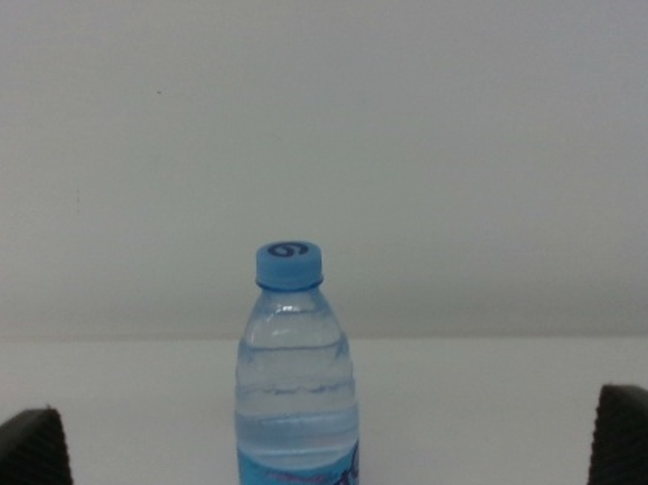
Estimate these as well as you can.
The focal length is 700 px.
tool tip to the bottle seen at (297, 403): 217 millimetres
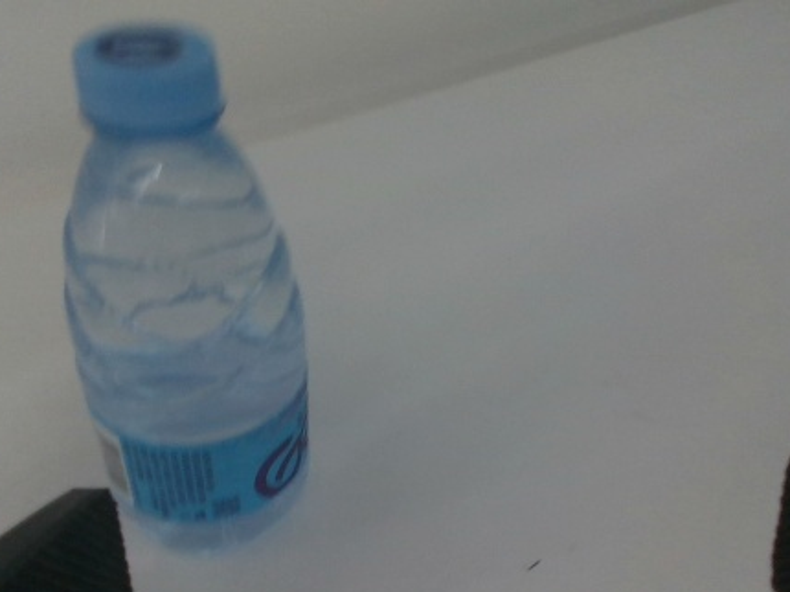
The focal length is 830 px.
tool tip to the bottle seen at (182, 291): 112 millimetres
